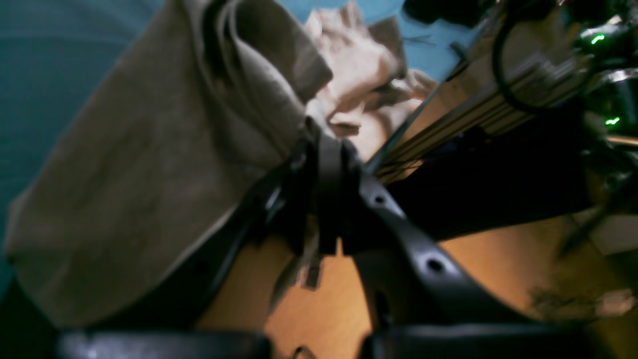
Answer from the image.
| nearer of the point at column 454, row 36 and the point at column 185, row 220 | the point at column 185, row 220 |
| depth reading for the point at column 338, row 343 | 0.972m |
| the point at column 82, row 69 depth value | 0.217m |
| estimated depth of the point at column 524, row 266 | 1.645m |
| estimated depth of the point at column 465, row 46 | 0.602m |
